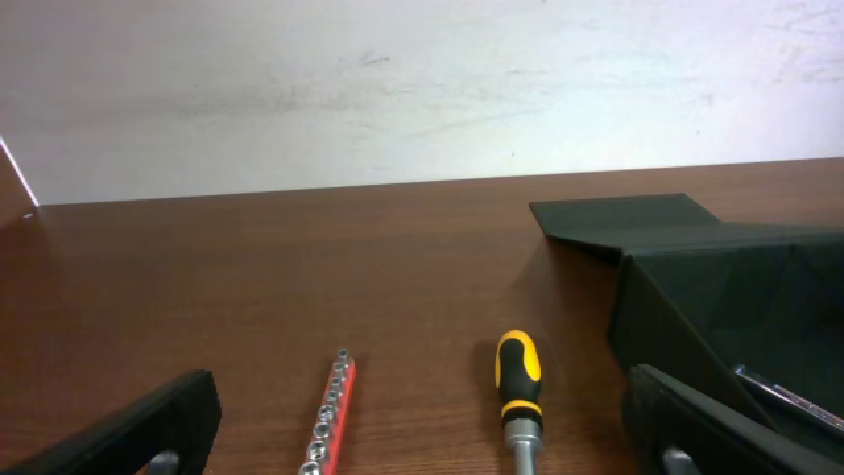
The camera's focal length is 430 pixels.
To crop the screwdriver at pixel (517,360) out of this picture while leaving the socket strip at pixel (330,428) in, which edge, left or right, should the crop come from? right
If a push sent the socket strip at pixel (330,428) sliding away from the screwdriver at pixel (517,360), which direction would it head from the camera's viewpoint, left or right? left
